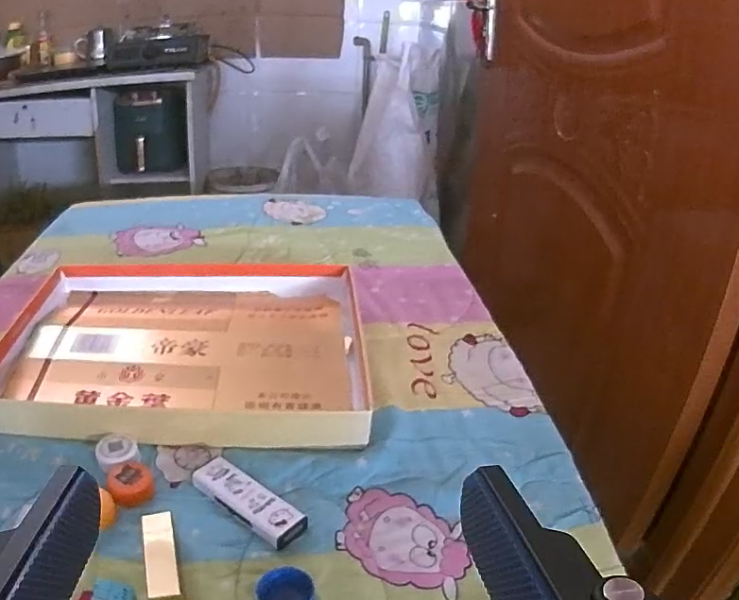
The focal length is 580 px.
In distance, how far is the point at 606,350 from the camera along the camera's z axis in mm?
796

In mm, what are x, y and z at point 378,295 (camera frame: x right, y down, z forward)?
(9, -5, 599)

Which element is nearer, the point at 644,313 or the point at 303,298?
the point at 303,298

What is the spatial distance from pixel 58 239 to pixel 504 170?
840 millimetres

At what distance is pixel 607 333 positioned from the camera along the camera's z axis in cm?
79.0

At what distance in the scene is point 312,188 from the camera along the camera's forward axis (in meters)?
1.58

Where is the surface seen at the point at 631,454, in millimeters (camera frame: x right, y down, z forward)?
(361, 203, 717)

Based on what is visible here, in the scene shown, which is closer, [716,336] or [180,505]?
[180,505]

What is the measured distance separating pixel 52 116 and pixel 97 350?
158.8 cm

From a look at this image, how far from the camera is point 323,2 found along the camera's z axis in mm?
2097

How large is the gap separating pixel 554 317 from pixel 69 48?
2.11 meters

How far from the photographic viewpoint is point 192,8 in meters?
2.03

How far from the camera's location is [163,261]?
2.108 feet

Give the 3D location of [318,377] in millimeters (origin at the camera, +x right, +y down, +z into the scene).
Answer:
(-40, 61, 460)

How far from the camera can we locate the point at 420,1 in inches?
84.43

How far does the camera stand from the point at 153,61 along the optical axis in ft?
5.38

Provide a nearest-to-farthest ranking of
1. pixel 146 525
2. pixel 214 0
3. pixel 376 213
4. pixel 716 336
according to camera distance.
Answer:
pixel 146 525, pixel 716 336, pixel 376 213, pixel 214 0

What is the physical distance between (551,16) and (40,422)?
935mm

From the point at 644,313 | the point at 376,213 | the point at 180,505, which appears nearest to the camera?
the point at 180,505

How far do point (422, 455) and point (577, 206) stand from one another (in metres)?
0.60

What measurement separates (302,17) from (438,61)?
75.7cm

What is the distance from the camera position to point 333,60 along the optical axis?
86.65 inches
